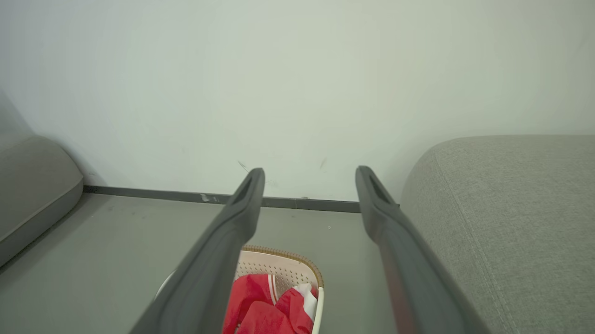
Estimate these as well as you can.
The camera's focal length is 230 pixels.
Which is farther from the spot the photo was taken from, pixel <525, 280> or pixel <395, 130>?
pixel <395, 130>
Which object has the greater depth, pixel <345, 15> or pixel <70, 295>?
pixel <70, 295>
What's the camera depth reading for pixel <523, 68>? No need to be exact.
41 centimetres
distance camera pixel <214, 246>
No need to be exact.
7 centimetres
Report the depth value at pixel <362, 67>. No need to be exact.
48 centimetres
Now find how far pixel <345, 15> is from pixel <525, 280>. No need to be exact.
47 centimetres
